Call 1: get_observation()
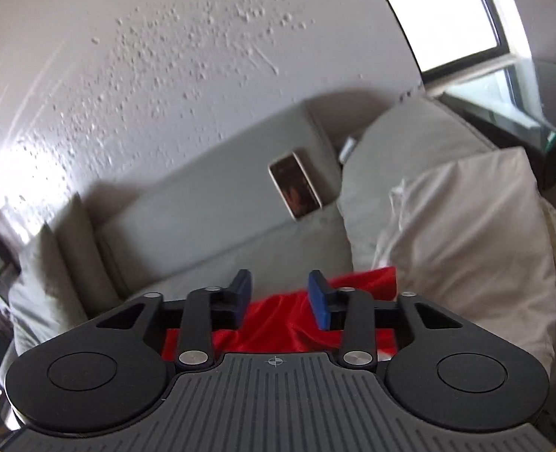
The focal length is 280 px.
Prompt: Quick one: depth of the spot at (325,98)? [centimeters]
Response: roughly 71.3 cm

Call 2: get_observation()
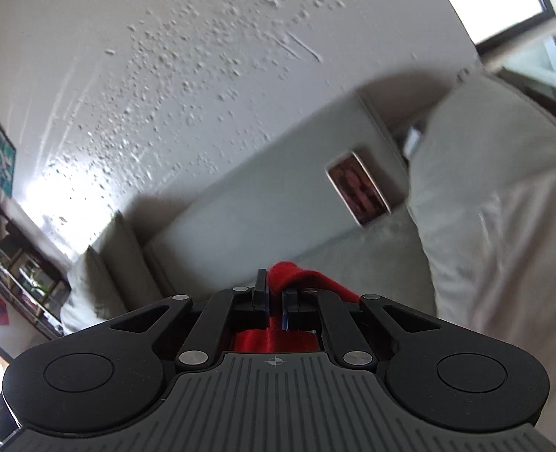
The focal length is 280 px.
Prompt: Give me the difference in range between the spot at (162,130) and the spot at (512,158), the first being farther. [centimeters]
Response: roughly 49.0 cm

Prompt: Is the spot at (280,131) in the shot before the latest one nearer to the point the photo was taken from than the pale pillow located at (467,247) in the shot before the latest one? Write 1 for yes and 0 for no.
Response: 0

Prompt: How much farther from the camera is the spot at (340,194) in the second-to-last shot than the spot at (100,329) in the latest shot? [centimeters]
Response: 57.4 cm

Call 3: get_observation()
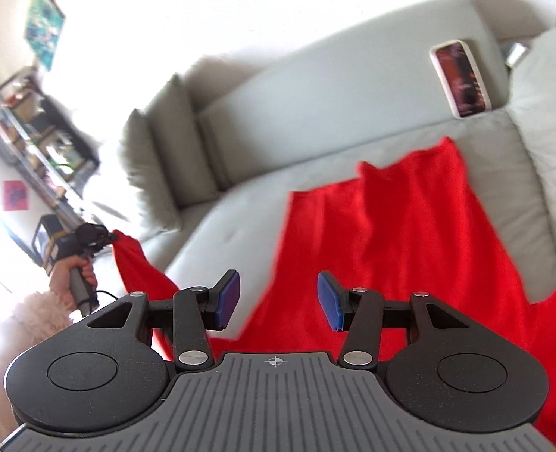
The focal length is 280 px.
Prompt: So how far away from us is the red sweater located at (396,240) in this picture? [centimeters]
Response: roughly 35.6 cm

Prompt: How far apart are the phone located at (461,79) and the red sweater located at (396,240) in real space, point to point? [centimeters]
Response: roughly 37.2 cm

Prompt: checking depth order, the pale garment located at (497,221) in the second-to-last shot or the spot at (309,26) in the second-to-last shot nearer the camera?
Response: the pale garment located at (497,221) in the second-to-last shot

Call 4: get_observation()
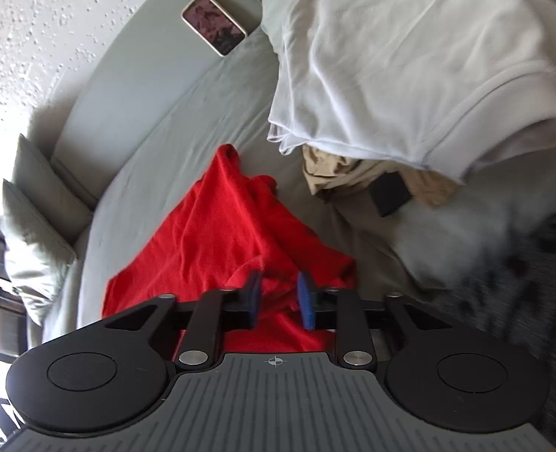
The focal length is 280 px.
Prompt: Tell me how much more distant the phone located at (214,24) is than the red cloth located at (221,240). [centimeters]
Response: roughly 21.2 cm

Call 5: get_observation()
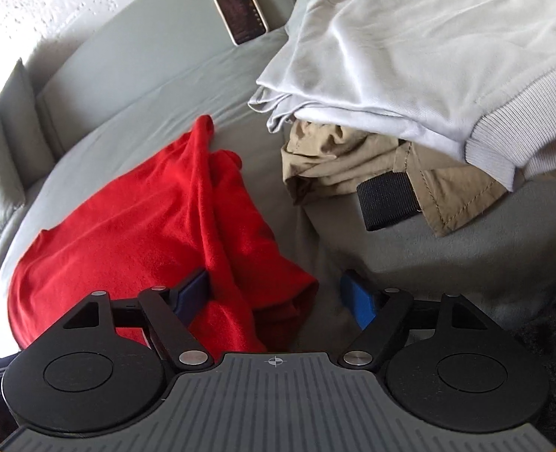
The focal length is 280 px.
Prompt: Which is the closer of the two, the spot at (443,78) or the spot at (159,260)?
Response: the spot at (443,78)

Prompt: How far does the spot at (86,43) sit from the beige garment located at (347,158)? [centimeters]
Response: roughly 86.0 cm

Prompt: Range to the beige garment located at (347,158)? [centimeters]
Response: roughly 13.4 cm

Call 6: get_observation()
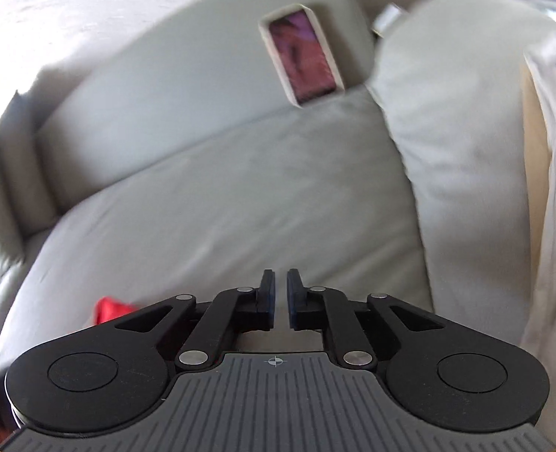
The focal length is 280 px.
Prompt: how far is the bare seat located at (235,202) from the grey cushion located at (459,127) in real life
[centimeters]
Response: roughly 21.9 cm

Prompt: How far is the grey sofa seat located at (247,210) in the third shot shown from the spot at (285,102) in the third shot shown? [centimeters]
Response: roughly 30.3 cm

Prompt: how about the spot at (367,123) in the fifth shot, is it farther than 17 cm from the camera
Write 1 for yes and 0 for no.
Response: 0

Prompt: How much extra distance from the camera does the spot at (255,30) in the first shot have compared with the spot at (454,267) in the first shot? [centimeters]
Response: roughly 37.8 cm

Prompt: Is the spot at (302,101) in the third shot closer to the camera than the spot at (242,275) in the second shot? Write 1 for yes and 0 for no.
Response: 1

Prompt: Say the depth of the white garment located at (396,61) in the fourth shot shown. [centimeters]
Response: roughly 12.6 cm

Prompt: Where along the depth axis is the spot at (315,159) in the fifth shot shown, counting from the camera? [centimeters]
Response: roughly 14.0 cm

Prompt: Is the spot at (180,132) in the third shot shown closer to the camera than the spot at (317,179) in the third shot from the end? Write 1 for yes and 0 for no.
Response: 0

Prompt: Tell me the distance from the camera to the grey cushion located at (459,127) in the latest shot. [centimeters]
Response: roughly 17.1 cm

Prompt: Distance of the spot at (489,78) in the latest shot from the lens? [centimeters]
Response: roughly 15.3 cm

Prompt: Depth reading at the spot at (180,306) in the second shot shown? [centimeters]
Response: roughly 8.3 cm

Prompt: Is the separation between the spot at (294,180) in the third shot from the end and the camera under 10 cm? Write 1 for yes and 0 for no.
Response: 0

